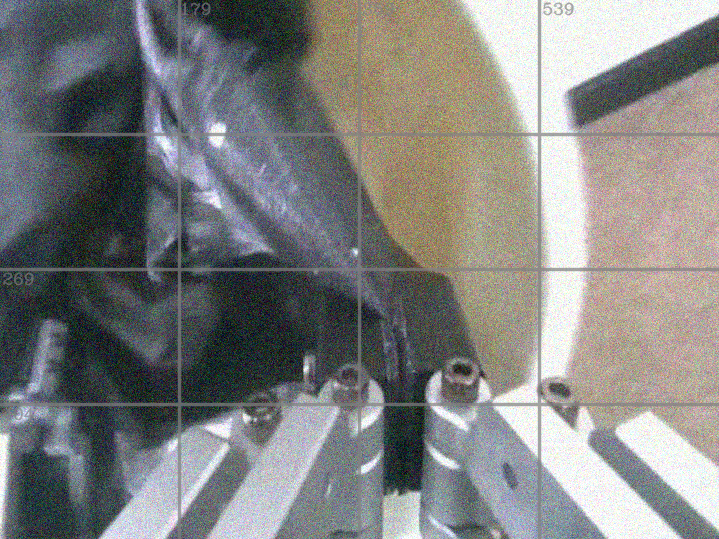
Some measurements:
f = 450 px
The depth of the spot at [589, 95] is 57 centimetres.
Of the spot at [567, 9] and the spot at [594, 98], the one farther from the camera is the spot at [594, 98].
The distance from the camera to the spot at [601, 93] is 57 centimetres.
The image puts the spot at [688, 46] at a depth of 53 centimetres.
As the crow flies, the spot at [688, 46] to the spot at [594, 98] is 10 centimetres.
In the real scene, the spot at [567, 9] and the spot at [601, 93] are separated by 13 centimetres, point to point.
